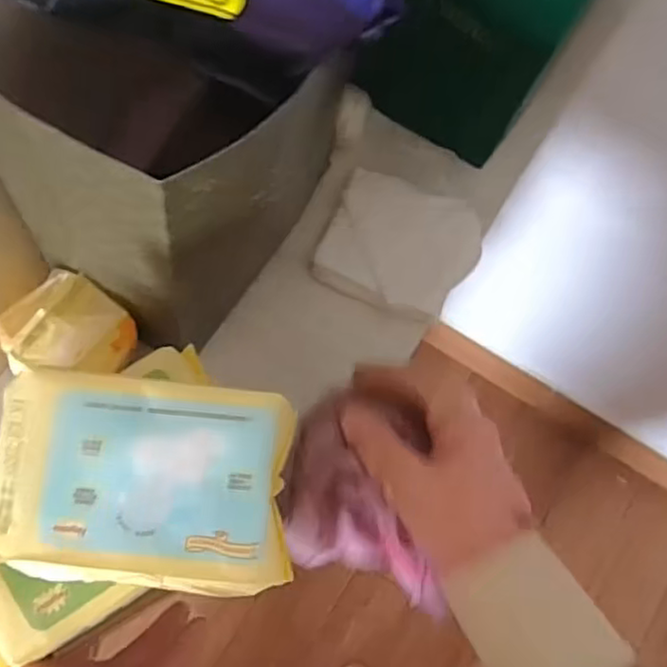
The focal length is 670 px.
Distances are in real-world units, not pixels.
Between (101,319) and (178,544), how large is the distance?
203 millimetres

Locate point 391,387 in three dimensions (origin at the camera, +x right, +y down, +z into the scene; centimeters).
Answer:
(3.3, 3.2, 38.8)

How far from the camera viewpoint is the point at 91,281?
41.2cm

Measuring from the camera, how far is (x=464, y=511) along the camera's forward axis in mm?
348

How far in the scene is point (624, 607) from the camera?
1178 millimetres

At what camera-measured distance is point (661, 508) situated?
3.869 ft

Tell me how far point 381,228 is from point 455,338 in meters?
0.739

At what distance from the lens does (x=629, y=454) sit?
1171mm

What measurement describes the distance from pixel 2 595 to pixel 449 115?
45.7 centimetres

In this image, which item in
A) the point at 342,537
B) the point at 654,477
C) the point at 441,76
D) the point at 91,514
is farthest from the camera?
the point at 654,477

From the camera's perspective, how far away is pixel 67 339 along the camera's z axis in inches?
15.71

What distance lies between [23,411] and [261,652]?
91.4 centimetres

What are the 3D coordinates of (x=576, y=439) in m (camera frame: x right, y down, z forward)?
(0.421, 0.188, 1.189)

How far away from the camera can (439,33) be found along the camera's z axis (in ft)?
1.616

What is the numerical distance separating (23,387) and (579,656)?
0.282 metres

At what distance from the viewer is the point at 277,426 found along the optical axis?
0.876ft

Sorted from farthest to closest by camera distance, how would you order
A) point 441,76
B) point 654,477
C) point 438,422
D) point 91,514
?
point 654,477
point 441,76
point 438,422
point 91,514

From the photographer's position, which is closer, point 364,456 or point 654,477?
point 364,456

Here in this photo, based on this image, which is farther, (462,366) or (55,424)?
(462,366)

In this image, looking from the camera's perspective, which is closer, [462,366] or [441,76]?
[441,76]

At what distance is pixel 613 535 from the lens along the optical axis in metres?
1.187

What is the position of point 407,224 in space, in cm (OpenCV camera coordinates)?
(5.7, -8.4, 53.9)
